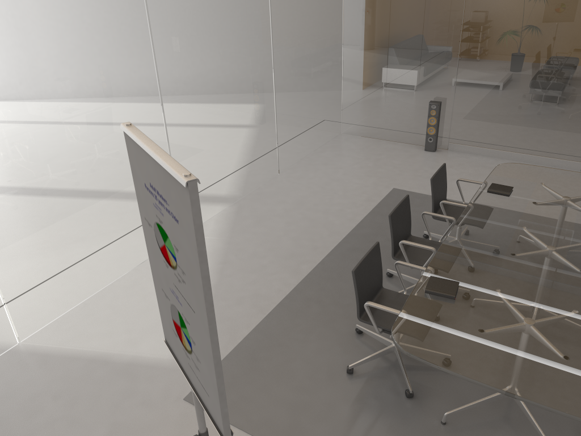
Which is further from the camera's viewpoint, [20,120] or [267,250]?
[267,250]

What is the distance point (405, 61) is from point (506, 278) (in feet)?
15.2

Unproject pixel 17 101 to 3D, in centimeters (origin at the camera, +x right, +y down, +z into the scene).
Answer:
(-190, -81, 351)

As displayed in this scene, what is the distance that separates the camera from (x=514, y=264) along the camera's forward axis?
3372 millimetres

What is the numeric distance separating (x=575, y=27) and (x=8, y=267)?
6.34 meters

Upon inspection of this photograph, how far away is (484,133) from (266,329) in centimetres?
456

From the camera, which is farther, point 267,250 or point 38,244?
point 267,250

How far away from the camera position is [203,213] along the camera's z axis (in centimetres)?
554

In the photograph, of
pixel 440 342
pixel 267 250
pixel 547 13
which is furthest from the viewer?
pixel 547 13

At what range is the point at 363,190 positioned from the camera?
618 cm

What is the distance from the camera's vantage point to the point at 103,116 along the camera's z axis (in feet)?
13.6

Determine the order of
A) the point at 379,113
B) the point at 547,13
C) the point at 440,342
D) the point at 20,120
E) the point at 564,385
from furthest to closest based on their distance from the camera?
the point at 379,113 → the point at 547,13 → the point at 20,120 → the point at 440,342 → the point at 564,385

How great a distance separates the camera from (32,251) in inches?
152

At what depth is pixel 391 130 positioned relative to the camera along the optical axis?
7614 mm

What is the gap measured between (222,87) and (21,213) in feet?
8.07

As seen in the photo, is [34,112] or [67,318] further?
[67,318]

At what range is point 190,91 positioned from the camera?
16.2 feet

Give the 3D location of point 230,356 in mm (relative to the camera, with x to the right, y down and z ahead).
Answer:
(-443, 1022, 3724)

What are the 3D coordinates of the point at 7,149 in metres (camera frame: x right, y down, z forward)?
(-1.98, -0.48, 3.52)

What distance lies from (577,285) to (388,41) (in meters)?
4.90

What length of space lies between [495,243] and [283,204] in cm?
281

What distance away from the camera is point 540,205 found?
4103 millimetres

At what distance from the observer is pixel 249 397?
11.1 ft
